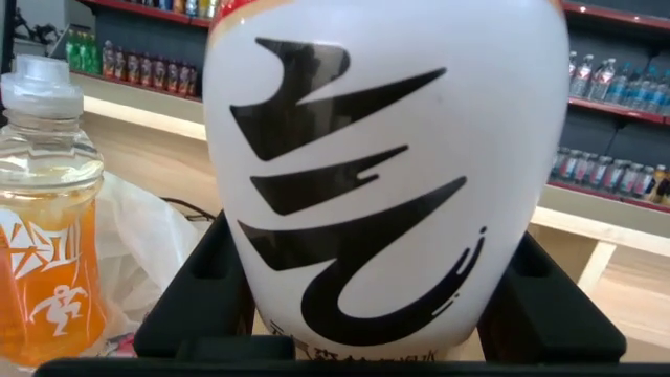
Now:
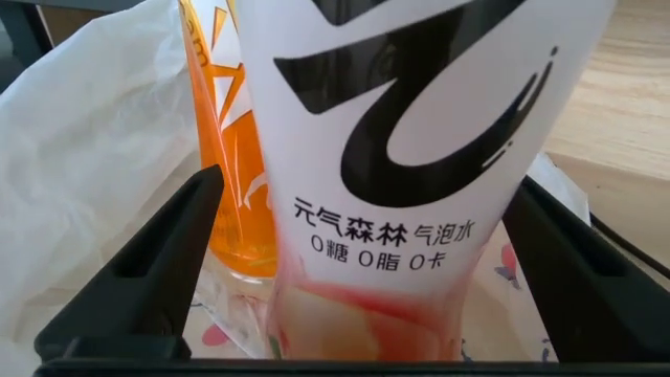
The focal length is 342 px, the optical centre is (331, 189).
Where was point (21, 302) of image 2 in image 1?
out of view
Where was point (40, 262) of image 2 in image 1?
out of view
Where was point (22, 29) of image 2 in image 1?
out of view
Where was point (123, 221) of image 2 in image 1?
out of view
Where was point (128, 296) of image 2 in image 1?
on the gripper
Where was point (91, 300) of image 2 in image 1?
on the gripper
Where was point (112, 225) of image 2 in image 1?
out of view
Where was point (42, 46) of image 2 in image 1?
out of view
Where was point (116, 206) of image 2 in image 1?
out of view
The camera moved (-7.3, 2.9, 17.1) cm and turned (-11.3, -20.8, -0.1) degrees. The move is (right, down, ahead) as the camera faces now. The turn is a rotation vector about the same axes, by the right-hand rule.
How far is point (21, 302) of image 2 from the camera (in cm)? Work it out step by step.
Match in image 1: out of view, so can't triangulate
Estimated depth ≈ 12.7 cm
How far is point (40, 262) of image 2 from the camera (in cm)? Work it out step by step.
Match in image 1: out of view, so can't triangulate
Estimated depth ≈ 13.3 cm
